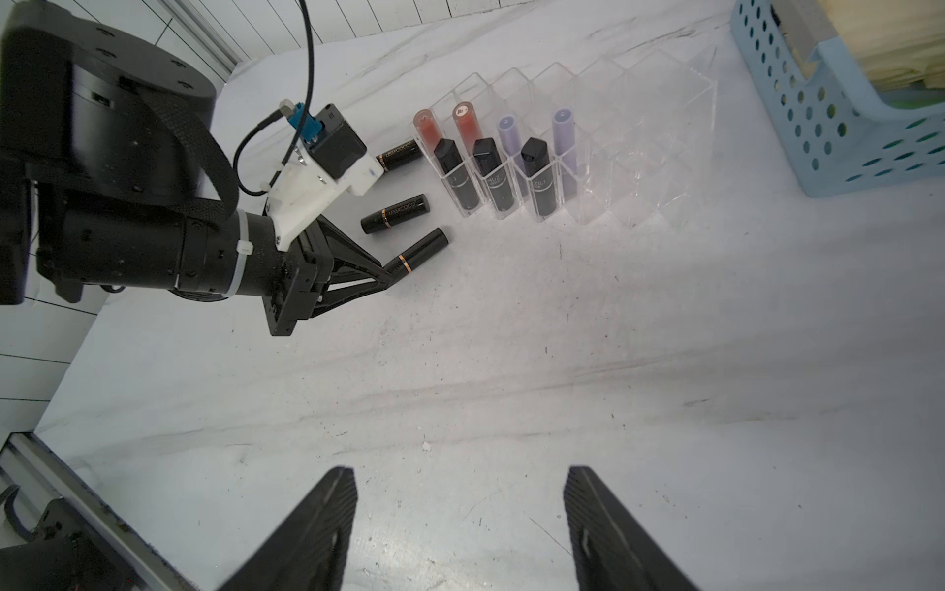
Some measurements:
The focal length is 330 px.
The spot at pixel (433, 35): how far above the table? Approx. 0.0 inches
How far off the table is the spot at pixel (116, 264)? Approx. 7.8 inches
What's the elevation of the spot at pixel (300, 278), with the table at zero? Approx. 4.9 inches
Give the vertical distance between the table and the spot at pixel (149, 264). Approx. 7.3 inches
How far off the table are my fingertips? Approx. 7.2 inches
